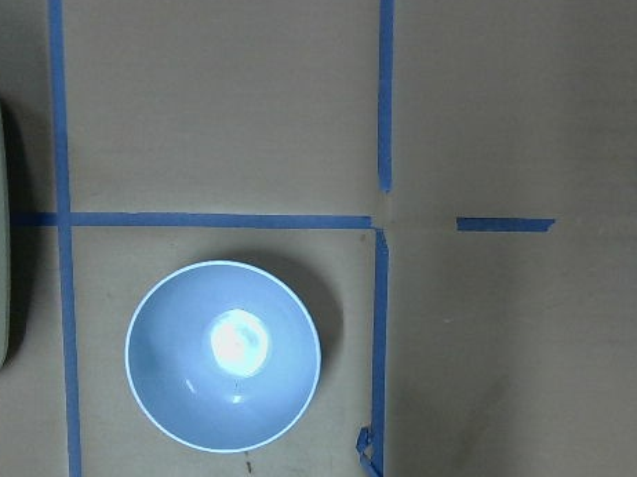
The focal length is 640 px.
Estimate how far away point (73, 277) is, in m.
0.49
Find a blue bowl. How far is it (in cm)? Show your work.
Pixel: (221, 346)
Edge pixels: (126, 356), (320, 356)
Size in the image = 320 - 126 = 194 px
Actual size ≈ 13.6 cm
Depth = focal length · actual size / size in the image = 640 · 13.6 / 194 = 44.9 cm
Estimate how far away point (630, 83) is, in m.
0.47
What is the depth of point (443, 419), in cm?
50.4
